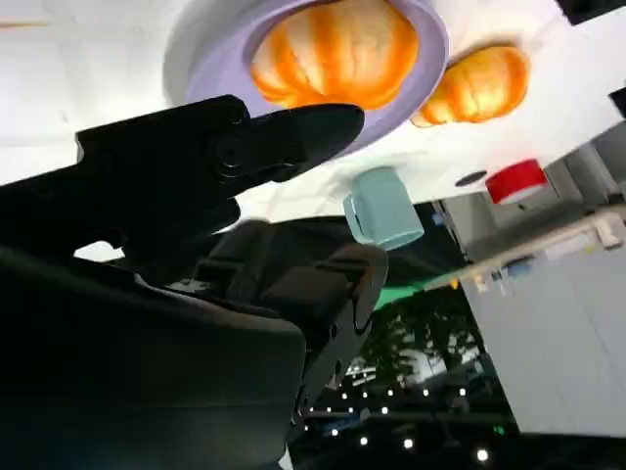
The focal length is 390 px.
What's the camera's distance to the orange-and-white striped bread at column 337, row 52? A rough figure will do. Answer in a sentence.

I'd say 21 centimetres.

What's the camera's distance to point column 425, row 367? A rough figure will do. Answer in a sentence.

I'd say 424 centimetres.

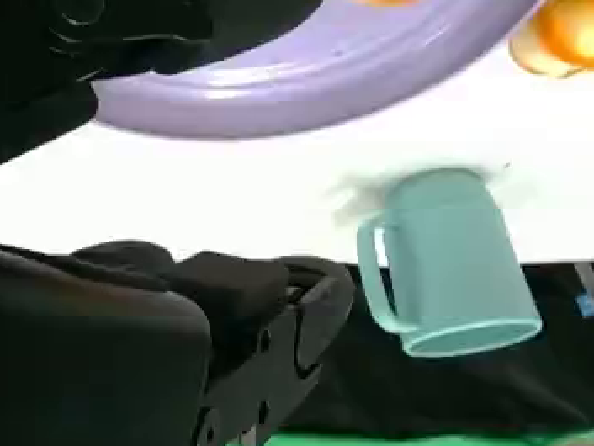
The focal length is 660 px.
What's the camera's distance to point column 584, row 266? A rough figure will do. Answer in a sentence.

I'd say 109 centimetres.

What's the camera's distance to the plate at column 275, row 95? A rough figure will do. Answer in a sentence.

I'd say 28 centimetres.

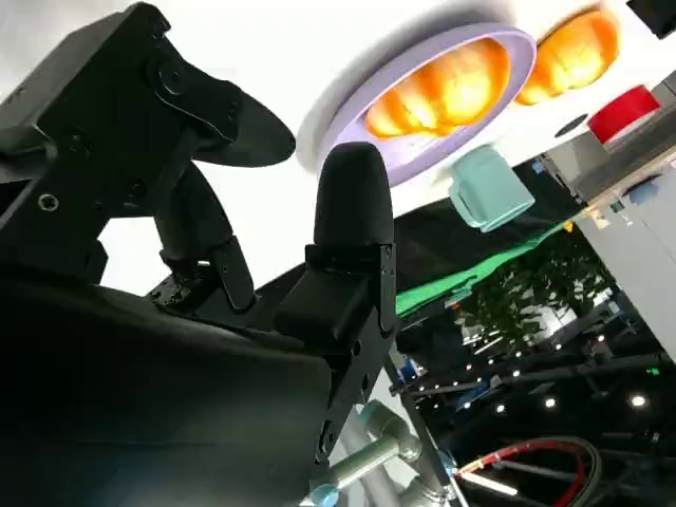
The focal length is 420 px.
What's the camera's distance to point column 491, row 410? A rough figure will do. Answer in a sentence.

I'd say 499 centimetres.

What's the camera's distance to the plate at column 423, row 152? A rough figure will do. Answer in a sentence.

I'd say 42 centimetres.

